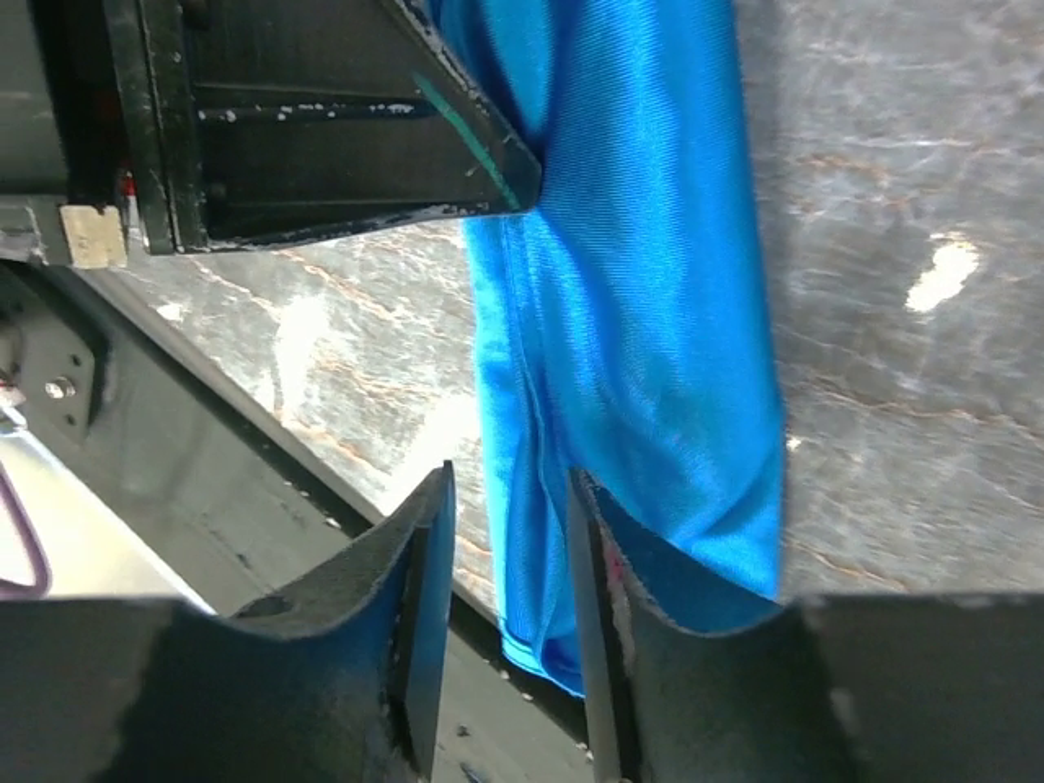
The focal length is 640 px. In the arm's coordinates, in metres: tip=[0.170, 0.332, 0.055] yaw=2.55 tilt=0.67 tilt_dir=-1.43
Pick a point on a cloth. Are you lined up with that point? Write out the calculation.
Cloth: at (625, 346)
Spot straight below the gripper: (570, 425)
Error right in the picture ≈ 0.014 m
Error up in the picture ≈ 0.025 m
Picture right, in the arm's axes = (cos(yaw), sin(yaw)) = (cos(2.55), sin(2.55)) = (-0.830, 0.558)
Picture up, in the arm's axes = (-sin(yaw), cos(yaw)) = (-0.558, -0.830)
Move = error right × picture right + error up × picture up = 0.014 × (-0.830, 0.558) + 0.025 × (-0.558, -0.830) = (-0.026, -0.013) m
Target = tip + move = (0.170, 0.332) + (-0.026, -0.013) = (0.144, 0.319) m
Distance to move = √((-0.026)² + (-0.013)²) = 0.029 m
Lined up (within 0.02 m)? 0.029 ≥ 0.02, so no
